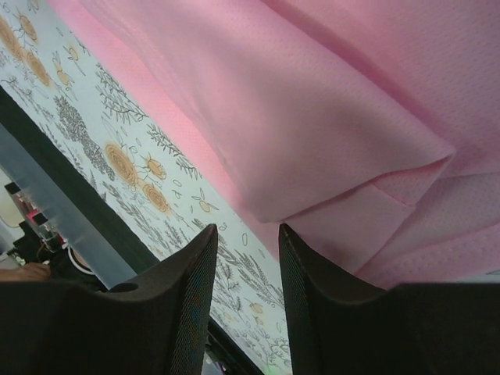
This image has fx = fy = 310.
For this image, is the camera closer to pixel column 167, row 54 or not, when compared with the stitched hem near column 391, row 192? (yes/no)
No.
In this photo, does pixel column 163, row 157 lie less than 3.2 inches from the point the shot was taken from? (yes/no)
No.
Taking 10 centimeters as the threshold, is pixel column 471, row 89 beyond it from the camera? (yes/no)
No.
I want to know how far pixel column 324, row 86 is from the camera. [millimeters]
85 millimeters.
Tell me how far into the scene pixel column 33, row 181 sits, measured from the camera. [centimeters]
58.0 centimeters.
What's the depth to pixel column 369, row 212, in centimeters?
10.8 centimeters.
